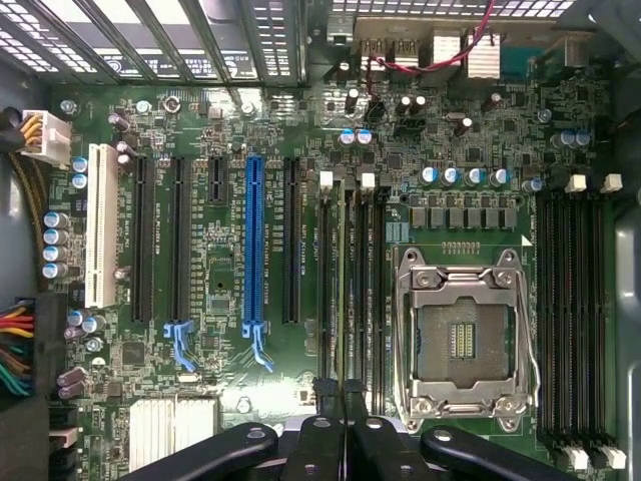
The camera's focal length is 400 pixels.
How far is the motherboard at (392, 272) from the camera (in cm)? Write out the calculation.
Actual size ≈ 31.5 cm
Opposite edges: (51, 280), (611, 267)
Apparent size = √((611 − 51)² + (280 − 267)²) = 560 px
Distance = focal length × actual size / apparent size = 400 × 31.5 / 560 = 22.5 cm
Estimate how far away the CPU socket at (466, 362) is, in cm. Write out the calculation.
Actual size ≈ 8.3 cm
Opposite edges: (465, 417), (468, 266)
Apparent size = √((468 − 465)² + (417 − 266)²) = 151 px
Distance = focal length × actual size / apparent size = 400 × 8.3 / 151 = 22.0 cm
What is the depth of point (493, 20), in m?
0.191
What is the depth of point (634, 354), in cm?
21.5
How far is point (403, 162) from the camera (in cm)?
22.3
